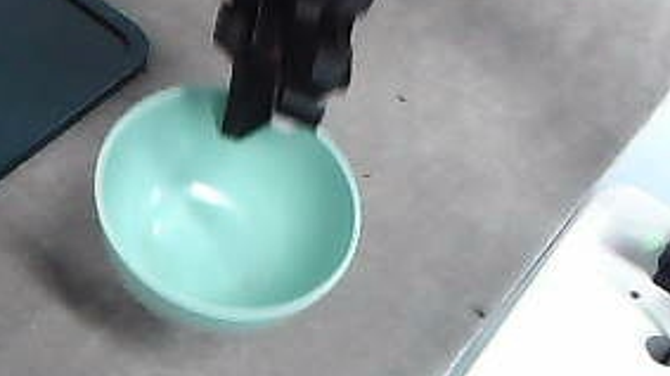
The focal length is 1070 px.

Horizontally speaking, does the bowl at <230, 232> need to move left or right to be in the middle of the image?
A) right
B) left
A) right
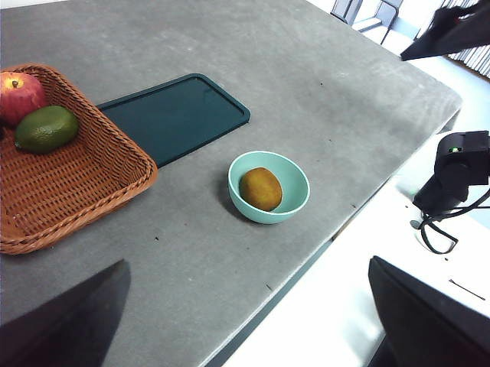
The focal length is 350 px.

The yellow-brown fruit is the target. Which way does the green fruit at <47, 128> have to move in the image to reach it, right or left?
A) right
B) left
A) right
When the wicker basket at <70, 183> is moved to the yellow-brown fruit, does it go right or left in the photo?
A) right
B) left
A) right
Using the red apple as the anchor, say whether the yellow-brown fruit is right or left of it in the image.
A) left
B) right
B) right
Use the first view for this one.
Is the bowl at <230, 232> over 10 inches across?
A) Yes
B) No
B) No
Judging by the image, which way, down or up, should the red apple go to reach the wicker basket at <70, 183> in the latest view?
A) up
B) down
B) down
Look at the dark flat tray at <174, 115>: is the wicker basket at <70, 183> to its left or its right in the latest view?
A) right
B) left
B) left
